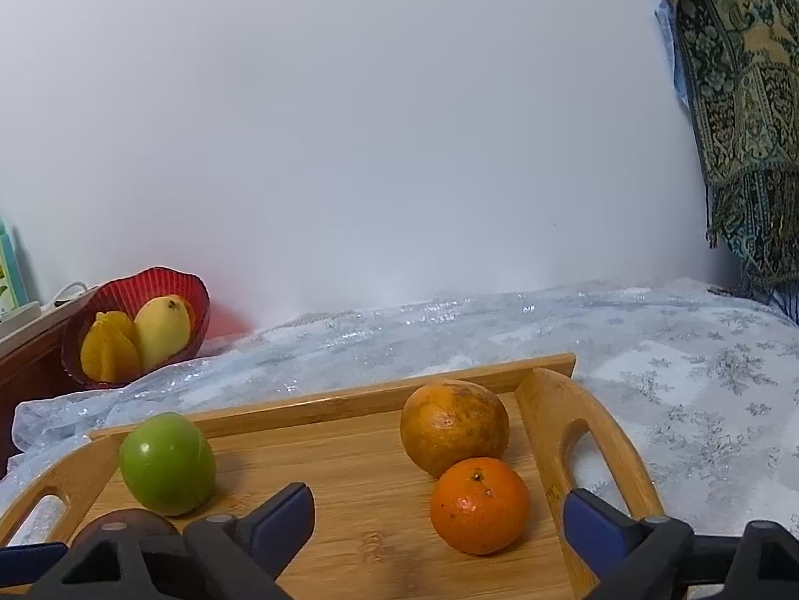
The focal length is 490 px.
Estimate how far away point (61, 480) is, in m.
0.265
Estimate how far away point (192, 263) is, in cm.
65.9
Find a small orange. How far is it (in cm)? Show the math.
Location: (480, 501)
Edge pixels: (442, 539), (516, 474)
Span in the image = √((516 - 442)² + (539 - 474)²) = 98 px
True span ≈ 4.1 cm
Depth = focal length × true span / span in the image = 490 × 4.1 / 98 = 20.5 cm
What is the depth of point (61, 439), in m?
0.390
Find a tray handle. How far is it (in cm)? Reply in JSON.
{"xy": [84, 471], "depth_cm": 28.5}
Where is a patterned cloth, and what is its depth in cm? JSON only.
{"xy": [771, 25], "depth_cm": 38.7}
